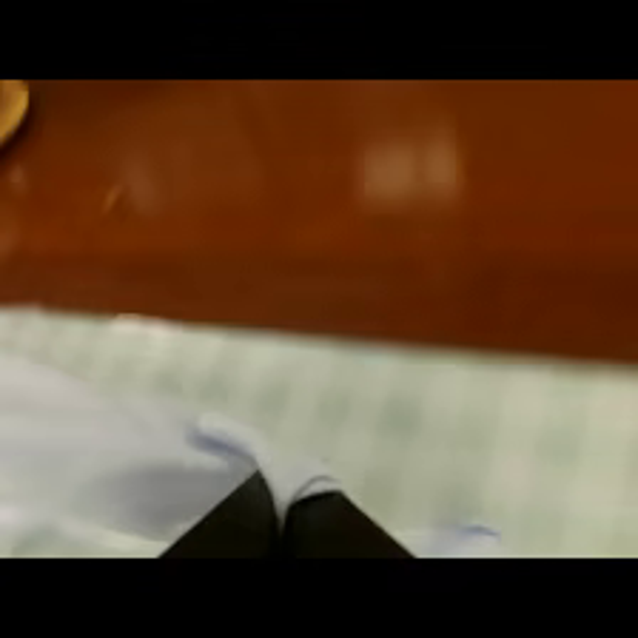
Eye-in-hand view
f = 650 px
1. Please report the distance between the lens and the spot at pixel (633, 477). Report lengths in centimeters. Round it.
55 centimeters or so.
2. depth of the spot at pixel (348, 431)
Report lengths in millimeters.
About 668 millimeters.
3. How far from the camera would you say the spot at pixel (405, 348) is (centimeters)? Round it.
Close to 68 centimeters.
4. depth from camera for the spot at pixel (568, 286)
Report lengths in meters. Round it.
Around 0.64 meters.
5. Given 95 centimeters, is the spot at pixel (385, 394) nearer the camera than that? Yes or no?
Yes
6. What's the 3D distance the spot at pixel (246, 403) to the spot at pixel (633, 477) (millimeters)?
They're about 375 millimeters apart.
